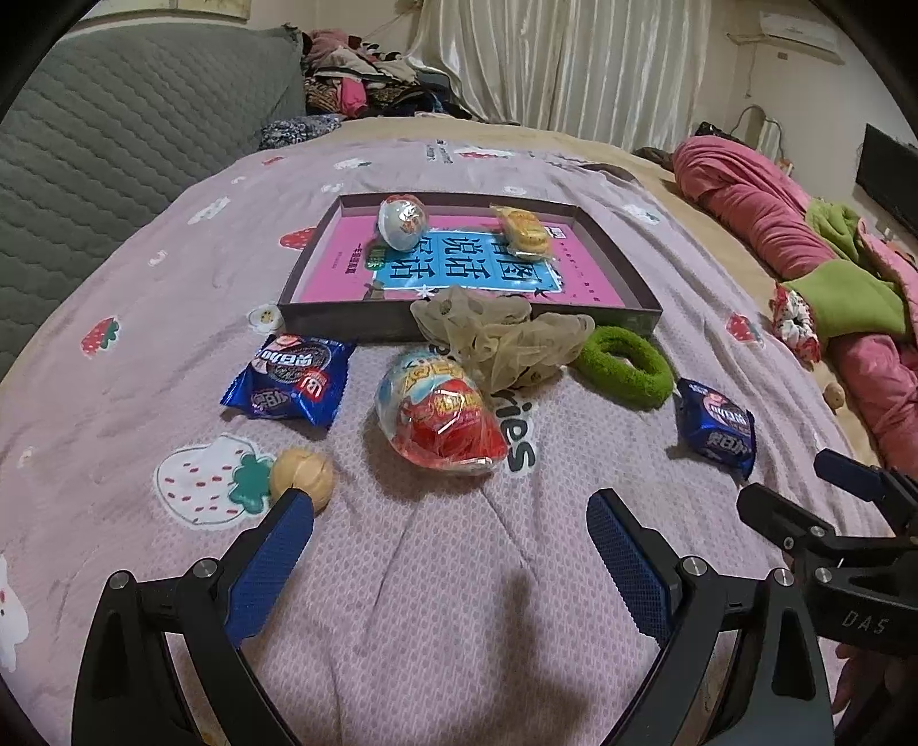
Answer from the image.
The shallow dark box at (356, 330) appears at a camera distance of 25 cm.
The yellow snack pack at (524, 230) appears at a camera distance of 32 cm.
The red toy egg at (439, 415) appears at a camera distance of 16 cm.
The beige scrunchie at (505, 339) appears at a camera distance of 18 cm.
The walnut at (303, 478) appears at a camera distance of 15 cm.
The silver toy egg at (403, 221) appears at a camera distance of 30 cm.
